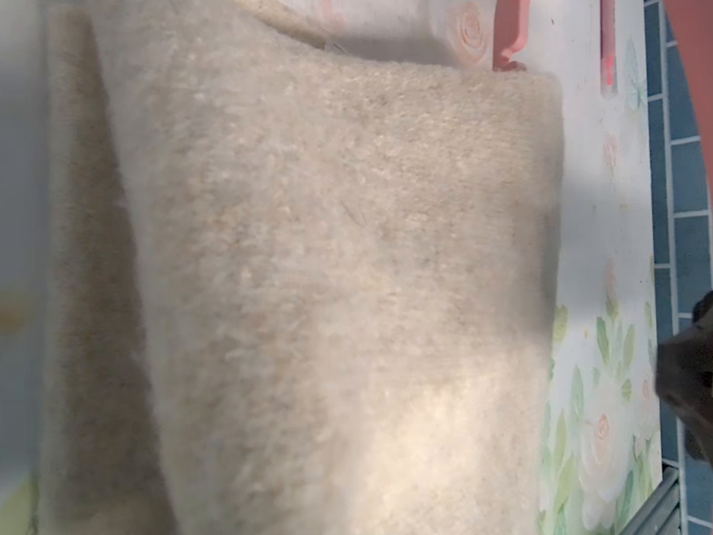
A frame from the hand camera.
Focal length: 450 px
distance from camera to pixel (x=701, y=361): 14 centimetres
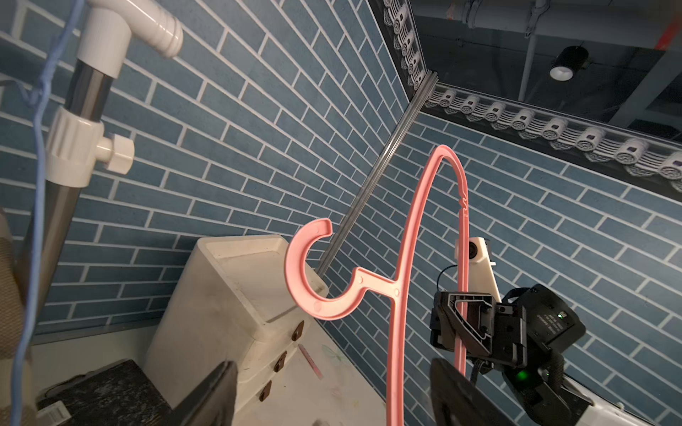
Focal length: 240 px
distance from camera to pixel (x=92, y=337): 46 centimetres
